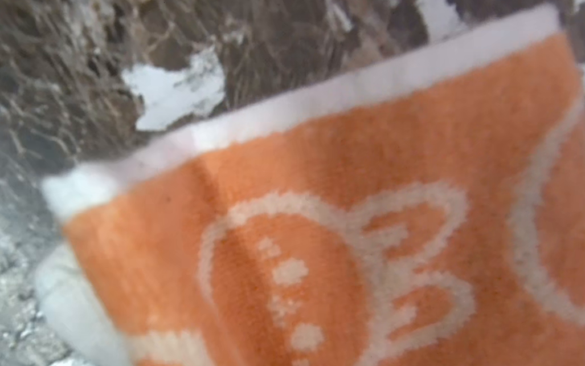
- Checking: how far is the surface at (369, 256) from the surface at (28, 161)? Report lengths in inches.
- ~3.1 in.
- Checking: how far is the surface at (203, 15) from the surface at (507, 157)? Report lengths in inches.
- ~3.0 in.
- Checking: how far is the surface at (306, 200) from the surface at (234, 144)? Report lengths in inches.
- ~0.8 in.
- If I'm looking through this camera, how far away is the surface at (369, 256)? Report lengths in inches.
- ~3.5 in.
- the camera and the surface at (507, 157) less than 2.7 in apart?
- No.
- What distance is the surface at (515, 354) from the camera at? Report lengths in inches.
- ~3.8 in.
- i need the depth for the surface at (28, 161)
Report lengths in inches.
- ~3.1 in.
